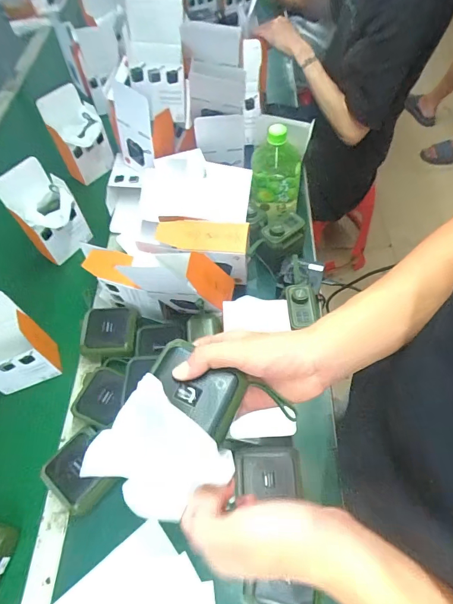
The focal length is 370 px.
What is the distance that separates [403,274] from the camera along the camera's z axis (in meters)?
0.348

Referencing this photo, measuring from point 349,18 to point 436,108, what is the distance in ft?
4.900

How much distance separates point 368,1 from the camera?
804 mm

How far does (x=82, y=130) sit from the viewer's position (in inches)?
32.47

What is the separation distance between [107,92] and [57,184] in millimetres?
228

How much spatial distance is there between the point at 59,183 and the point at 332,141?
2.417 ft

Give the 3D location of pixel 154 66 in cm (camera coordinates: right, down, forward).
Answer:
(-12.3, -40.5, 64.2)

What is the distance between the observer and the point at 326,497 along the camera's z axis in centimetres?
54.7

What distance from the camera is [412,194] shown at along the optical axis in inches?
78.94

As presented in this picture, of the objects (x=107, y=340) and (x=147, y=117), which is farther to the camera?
(x=147, y=117)

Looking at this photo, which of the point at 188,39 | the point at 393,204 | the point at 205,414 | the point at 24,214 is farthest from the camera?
the point at 393,204

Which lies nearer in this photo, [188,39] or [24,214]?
[188,39]

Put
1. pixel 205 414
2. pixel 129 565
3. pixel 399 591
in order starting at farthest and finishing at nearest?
1. pixel 129 565
2. pixel 205 414
3. pixel 399 591

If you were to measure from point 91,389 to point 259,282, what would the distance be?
0.348 m

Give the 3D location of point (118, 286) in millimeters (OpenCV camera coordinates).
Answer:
(-184, -27, 637)

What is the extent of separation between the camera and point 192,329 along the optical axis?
60.0 centimetres

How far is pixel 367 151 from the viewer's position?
1135 millimetres

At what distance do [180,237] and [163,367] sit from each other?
0.306 m

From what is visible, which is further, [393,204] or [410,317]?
[393,204]

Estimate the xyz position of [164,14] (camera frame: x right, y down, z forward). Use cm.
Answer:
(-10.0, -46.7, 60.8)

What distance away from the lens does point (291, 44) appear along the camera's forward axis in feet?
2.925

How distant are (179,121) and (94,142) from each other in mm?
235

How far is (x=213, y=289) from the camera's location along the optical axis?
0.577m
